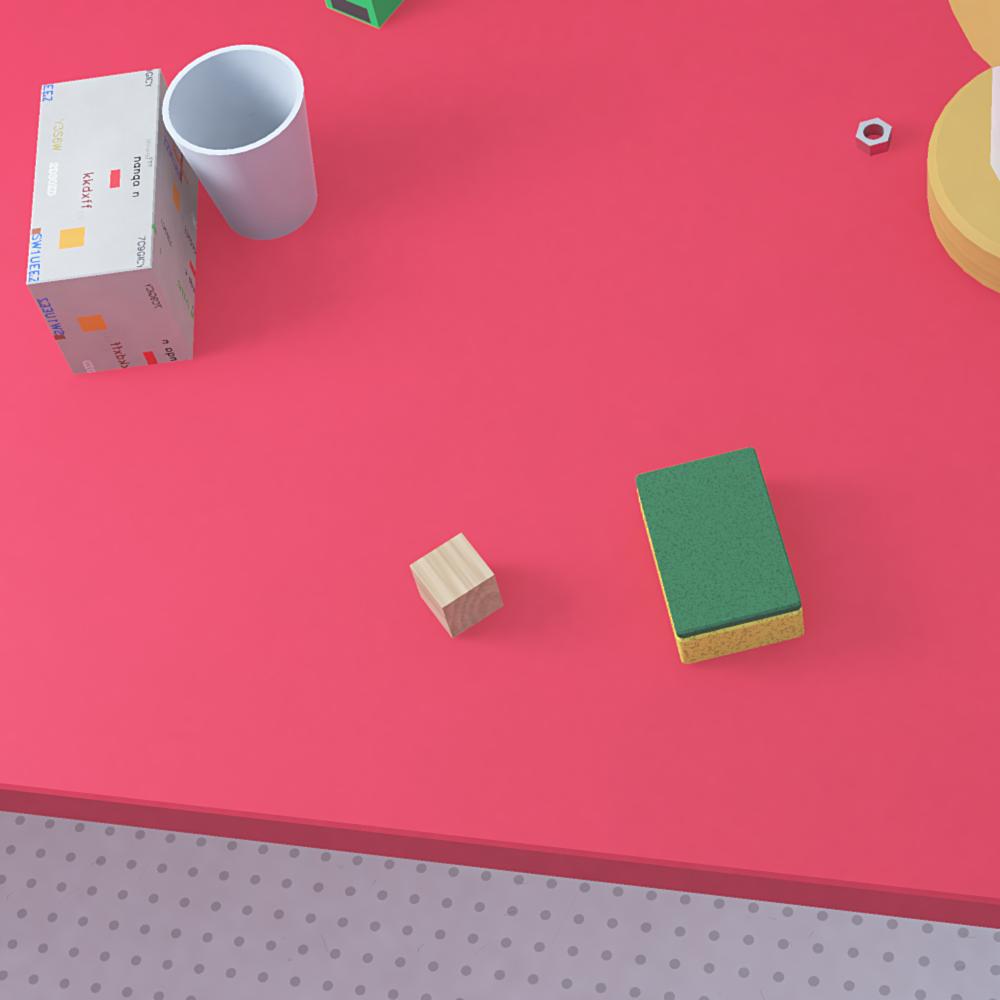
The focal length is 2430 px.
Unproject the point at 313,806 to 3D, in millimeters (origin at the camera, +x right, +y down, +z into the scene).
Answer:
(-83, 136, 1075)

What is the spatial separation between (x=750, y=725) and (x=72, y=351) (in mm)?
394

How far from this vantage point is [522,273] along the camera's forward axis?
1.218m

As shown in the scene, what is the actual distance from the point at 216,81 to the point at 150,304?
13.0cm

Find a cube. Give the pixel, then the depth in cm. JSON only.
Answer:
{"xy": [457, 585], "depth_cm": 109.2}

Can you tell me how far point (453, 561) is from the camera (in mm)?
1099

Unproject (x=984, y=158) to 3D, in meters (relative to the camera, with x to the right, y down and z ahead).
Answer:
(0.233, -0.164, 1.167)

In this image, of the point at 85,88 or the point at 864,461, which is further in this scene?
the point at 85,88

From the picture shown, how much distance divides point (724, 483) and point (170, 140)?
0.347m

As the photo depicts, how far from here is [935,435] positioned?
3.704 ft

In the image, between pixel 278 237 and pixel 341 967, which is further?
pixel 341 967

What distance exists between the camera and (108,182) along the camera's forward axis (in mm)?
1190

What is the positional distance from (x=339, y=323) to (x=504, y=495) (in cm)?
13.9

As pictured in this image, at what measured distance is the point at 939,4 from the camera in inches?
50.03

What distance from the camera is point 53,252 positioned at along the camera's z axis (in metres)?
1.171

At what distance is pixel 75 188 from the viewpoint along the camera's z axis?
1192 millimetres

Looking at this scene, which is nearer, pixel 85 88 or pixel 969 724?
pixel 969 724

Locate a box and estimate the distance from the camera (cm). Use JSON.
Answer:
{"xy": [113, 225], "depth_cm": 117.5}

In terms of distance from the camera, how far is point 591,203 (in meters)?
1.235
